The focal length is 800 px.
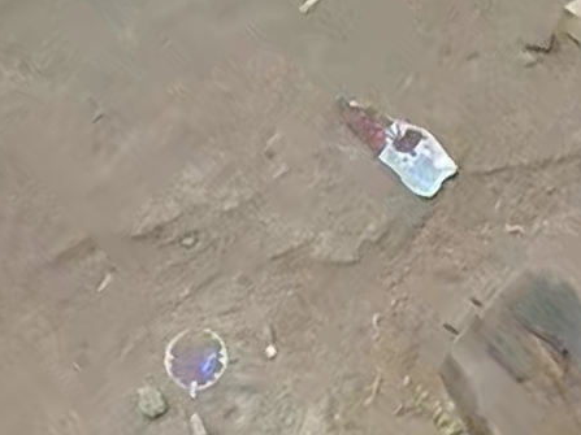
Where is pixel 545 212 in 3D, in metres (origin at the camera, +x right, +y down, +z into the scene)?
(0.232, -0.005, 0.720)

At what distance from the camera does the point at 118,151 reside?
710mm

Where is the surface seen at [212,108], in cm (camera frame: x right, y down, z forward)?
(-7.2, -10.1, 73.8)

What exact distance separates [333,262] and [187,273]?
0.430ft

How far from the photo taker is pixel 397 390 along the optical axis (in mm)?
670

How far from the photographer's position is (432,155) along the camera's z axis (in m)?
0.75

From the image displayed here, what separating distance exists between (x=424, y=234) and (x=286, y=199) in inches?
5.12

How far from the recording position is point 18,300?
689mm

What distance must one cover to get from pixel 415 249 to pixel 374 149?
10.6 centimetres

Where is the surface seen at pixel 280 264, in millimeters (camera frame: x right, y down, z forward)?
(-9, 42, 721)

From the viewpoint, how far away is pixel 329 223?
730mm

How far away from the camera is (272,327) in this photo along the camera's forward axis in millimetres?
704

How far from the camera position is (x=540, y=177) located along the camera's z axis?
0.74 meters

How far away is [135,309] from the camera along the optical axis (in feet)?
2.30

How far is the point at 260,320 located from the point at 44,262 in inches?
7.59

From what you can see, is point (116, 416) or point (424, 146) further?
point (424, 146)

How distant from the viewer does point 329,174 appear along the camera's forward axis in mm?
743

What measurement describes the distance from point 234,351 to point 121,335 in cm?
9.9

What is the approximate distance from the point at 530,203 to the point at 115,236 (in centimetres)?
37.7
